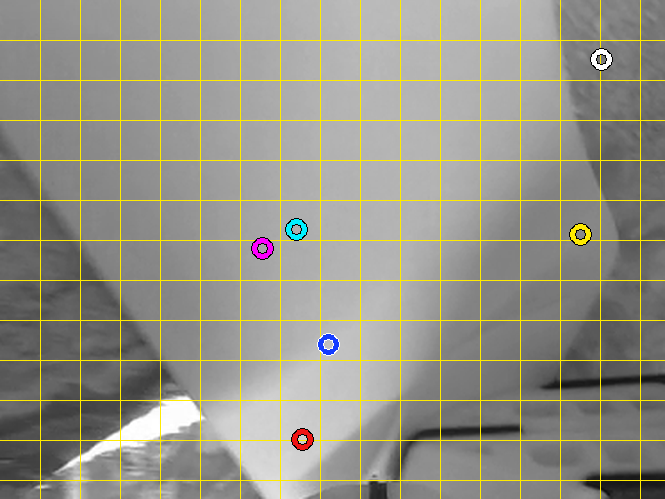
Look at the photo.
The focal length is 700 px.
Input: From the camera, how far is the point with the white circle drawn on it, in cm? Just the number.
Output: 14.6
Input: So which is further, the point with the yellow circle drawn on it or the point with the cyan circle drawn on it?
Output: point with the yellow circle drawn on it
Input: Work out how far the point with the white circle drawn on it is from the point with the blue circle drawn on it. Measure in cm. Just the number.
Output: 8.5
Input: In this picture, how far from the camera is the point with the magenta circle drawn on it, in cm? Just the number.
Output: 10.7
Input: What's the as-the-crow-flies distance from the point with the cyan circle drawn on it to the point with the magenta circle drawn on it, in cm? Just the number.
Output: 0.6
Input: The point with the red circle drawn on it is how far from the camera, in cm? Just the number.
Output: 12.2
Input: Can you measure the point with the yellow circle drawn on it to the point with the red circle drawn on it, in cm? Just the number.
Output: 8.0
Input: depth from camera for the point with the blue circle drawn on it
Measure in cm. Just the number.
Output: 12.0
